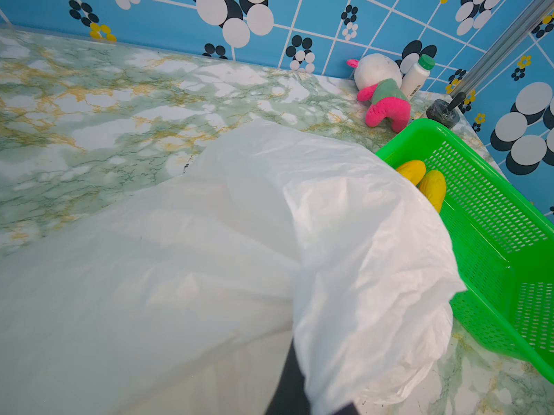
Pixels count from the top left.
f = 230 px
> Find the distance between the green basket at (495,258) and the camera. Reply in plain English.
Roughly 0.414 m from the viewpoint.
> Find the distance between the spot at (288,361) and the camera. Reply in plain English.
Roughly 0.070 m from the viewpoint.
> Find the distance between the spot at (293,66) and the camera. Reply in plain English.
Roughly 0.552 m from the viewpoint.
> Find the distance between the spot at (392,71) and the camera. Reply in plain English.
Roughly 0.491 m from the viewpoint.
> Find the distance between the spot at (79,81) and the camera. Reply in plain English.
Roughly 0.391 m from the viewpoint.
> Find the distance between the spot at (519,60) and the camera. Reply in plain English.
Roughly 0.527 m from the viewpoint.
> What depth would a depth sensor at the camera report for the spot at (110,39)? Reply in plain English.
About 0.468 m.
